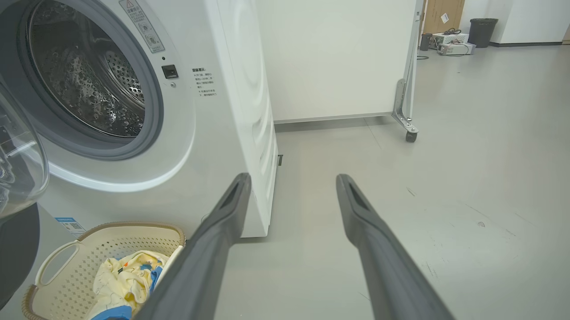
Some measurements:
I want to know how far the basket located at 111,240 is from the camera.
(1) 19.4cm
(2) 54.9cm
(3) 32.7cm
(2) 54.9cm
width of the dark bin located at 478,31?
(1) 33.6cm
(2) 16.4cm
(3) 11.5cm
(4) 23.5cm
(4) 23.5cm
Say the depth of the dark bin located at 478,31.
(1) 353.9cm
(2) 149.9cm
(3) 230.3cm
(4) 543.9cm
(3) 230.3cm
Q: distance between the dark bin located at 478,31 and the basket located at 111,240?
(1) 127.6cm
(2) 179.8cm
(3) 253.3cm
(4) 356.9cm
(4) 356.9cm
